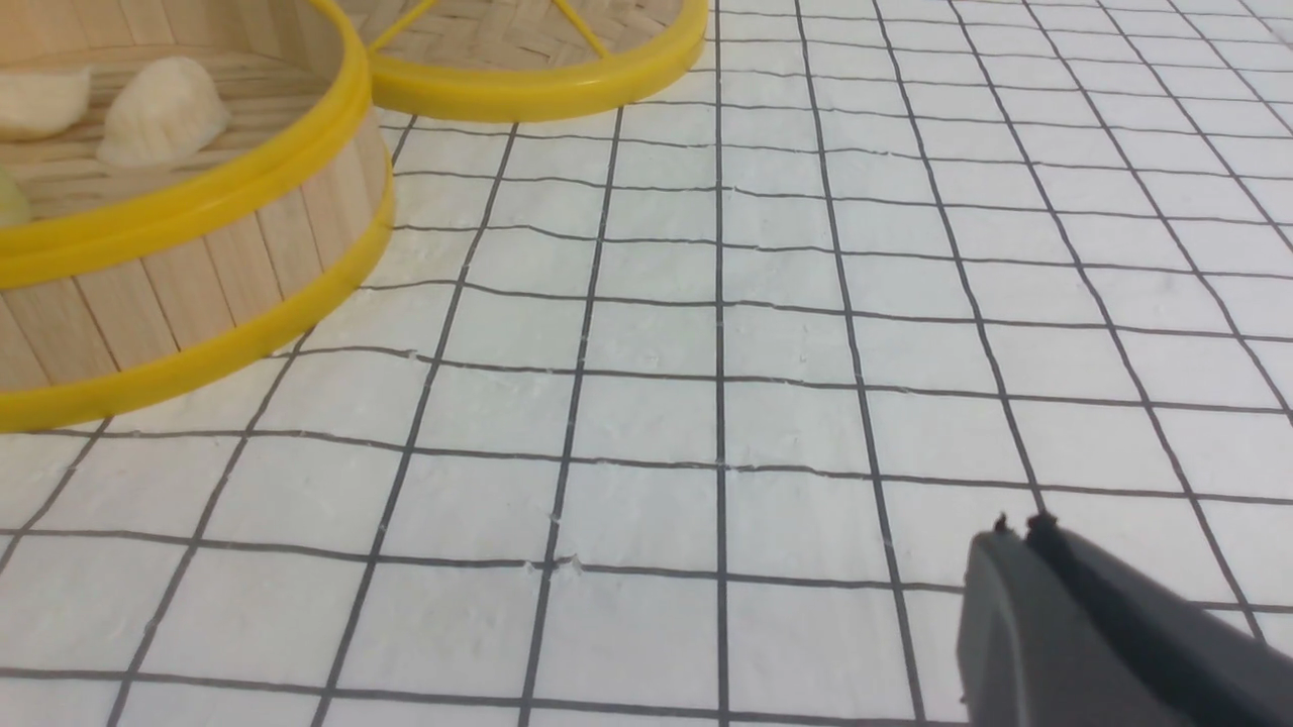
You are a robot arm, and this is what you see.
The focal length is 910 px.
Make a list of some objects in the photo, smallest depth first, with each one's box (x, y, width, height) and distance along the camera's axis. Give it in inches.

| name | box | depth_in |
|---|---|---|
| round bamboo steamer basket | [0, 0, 394, 431] | 10.5 |
| white dumpling | [0, 168, 32, 59] | 11.9 |
| white dumpling | [0, 67, 91, 75] | 13.5 |
| white dumpling | [97, 57, 133, 111] | 13.6 |
| round bamboo steamer basket | [339, 0, 369, 122] | 17.2 |

